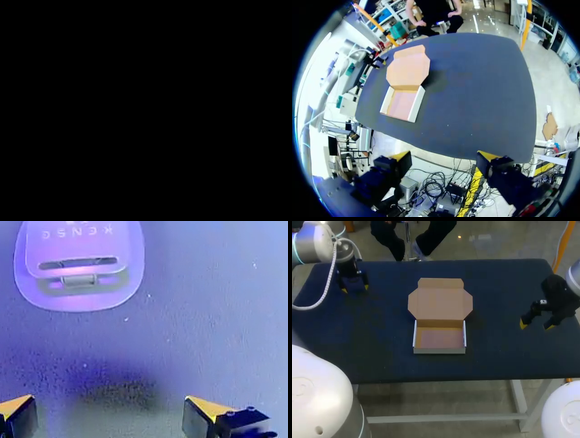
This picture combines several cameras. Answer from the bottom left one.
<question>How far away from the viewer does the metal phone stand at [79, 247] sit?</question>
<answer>105 mm.</answer>
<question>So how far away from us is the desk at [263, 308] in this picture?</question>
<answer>151 mm.</answer>
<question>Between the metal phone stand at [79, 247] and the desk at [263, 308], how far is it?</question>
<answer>139 mm.</answer>
